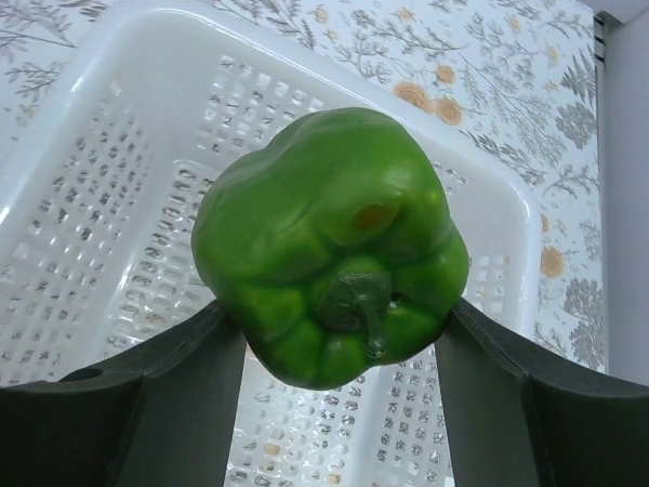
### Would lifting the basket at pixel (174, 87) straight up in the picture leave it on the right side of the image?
No.

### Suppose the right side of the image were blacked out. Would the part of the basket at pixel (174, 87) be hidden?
No.

